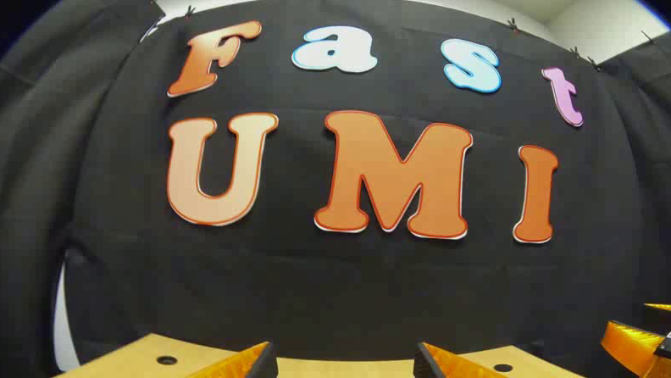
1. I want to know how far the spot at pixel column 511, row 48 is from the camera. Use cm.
About 68.8cm.
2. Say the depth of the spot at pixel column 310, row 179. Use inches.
About 26.8in.
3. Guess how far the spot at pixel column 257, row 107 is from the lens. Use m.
About 0.706m.
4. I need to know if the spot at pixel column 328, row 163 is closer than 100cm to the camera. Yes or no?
Yes.
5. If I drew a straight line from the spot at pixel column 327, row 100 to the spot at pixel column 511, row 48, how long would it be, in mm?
About 702mm.
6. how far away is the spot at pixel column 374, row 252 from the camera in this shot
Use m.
About 0.661m.
